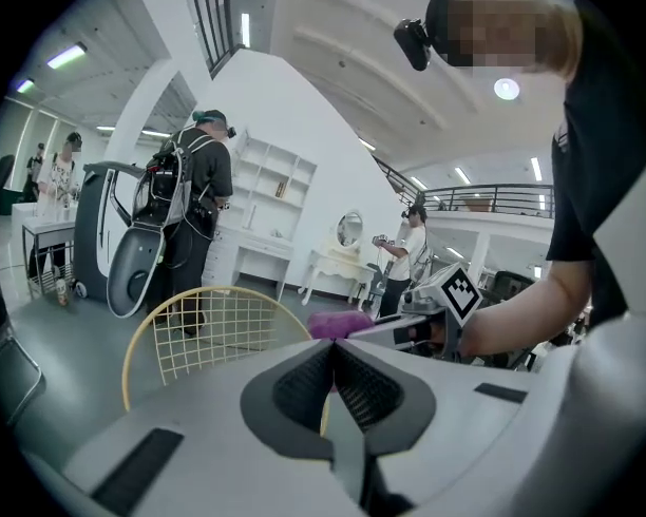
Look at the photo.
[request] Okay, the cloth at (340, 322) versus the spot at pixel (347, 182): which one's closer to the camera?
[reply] cloth at (340, 322)
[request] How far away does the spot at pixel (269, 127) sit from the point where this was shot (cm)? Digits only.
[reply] 176.1
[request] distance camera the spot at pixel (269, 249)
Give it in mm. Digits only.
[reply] 1738
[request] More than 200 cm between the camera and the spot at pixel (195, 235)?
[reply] No.
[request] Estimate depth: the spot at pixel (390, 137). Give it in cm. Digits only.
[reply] 480.3
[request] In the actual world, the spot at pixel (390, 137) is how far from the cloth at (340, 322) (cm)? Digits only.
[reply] 694.8
